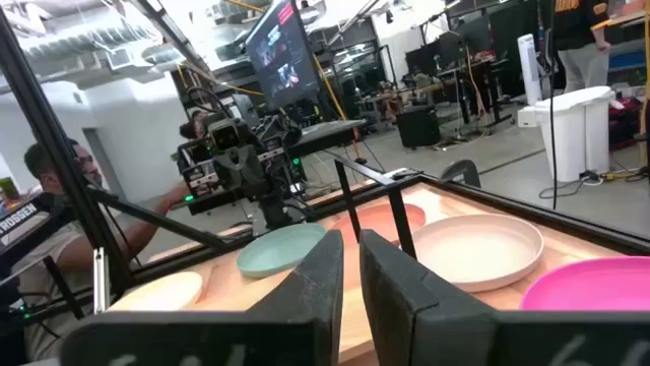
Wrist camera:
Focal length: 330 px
- For alignment with the peach-coloured plate at (479, 249), how should the TCP move sideways and vertically in the tool frame?
- 0.204 m right, then 0.187 m down
- Teleop check — nudging the hand 0.5 m forward, would it still be short of the peach-coloured plate at (479, 249)?
- no
